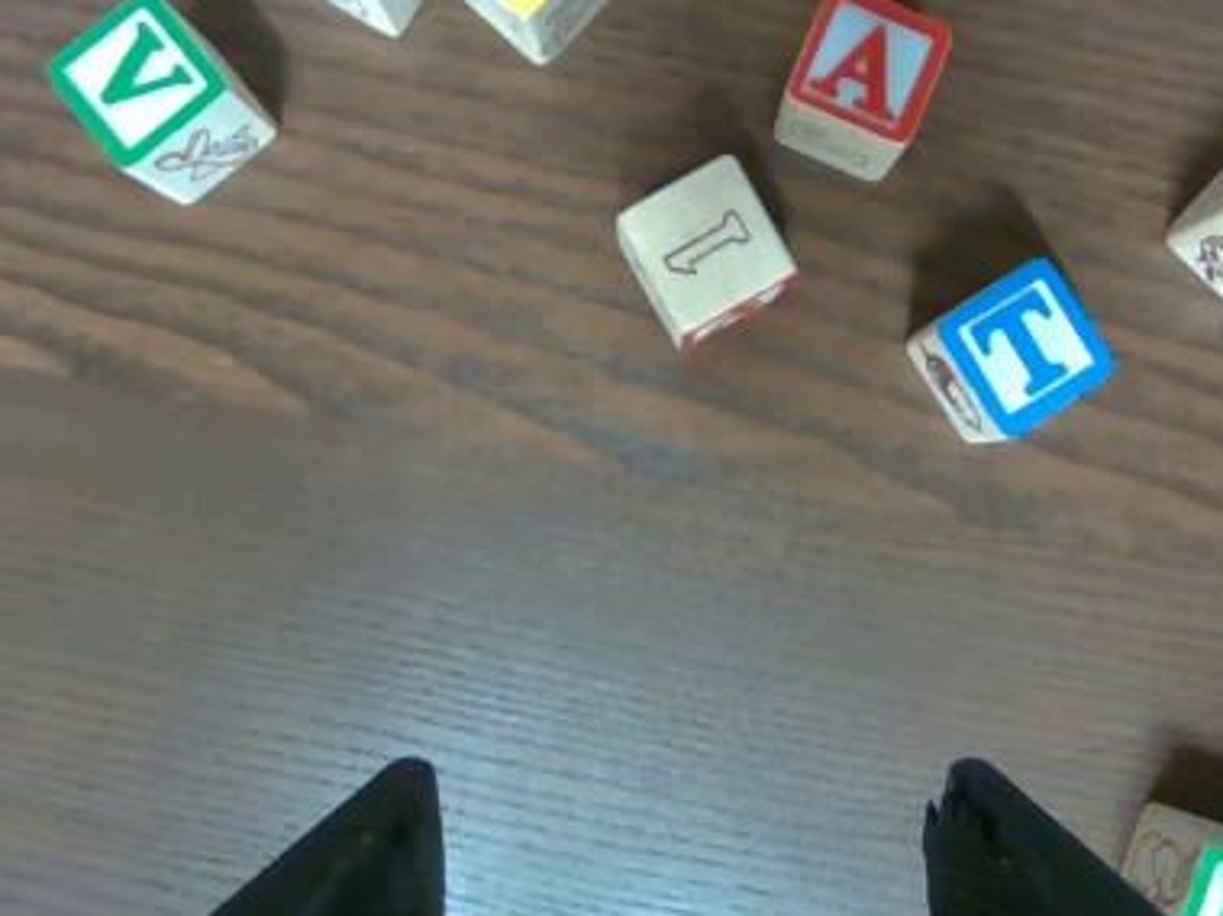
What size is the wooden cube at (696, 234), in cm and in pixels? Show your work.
Real size ≈ 3.3 cm
Edges: (668, 185), (742, 317)
Size in pixels = sqrt((742 - 668)^2 + (317 - 185)^2) = 151 px
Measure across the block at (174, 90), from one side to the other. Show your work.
Real size ≈ 3.1 cm
Edges: (104, 147), (218, 56)
Size in pixels = sqrt((218 - 104)^2 + (147 - 56)^2) = 146 px
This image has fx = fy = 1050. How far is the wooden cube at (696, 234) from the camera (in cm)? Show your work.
Depth = focal length * real size / size in pixels = 1050 * 3.3 / 151 = 22.9 cm
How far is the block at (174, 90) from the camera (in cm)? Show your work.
Depth = focal length * real size / size in pixels = 1050 * 3.1 / 146 = 22.3 cm
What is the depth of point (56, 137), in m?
0.26
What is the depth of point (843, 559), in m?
0.26
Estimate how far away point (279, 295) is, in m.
0.26
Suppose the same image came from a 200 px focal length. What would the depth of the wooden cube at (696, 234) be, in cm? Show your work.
Depth = focal length * real size / size in pixels = 200 * 3.3 / 151 = 4.4 cm
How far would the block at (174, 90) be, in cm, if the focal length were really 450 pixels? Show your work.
Depth = focal length * real size / size in pixels = 450 * 3.1 / 146 = 9.6 cm
